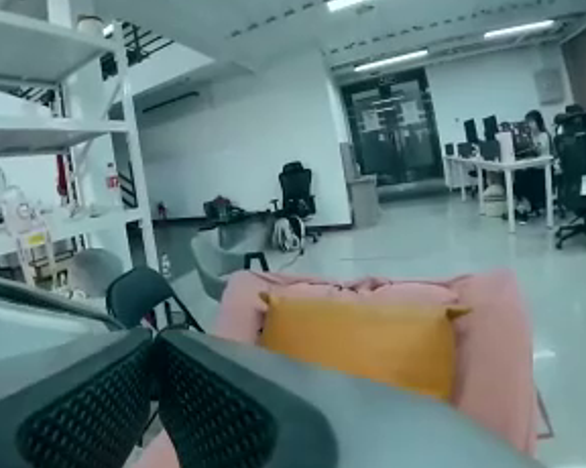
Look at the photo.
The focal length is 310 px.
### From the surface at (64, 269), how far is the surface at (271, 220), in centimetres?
It comes to 361.1 centimetres.

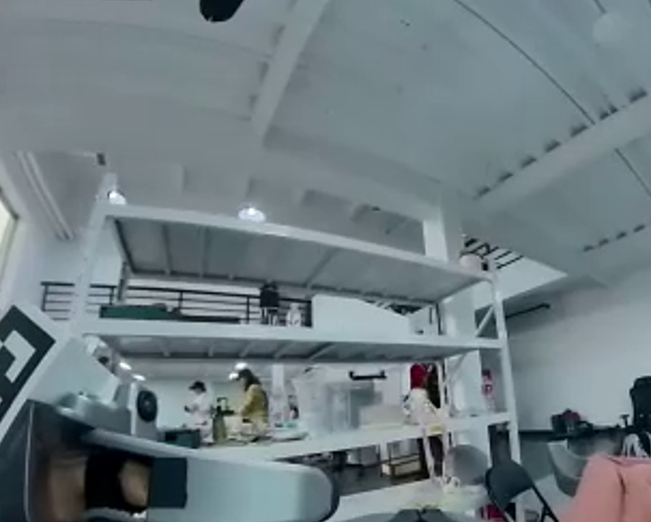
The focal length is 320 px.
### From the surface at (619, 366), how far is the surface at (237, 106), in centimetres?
It comes to 538.8 centimetres.

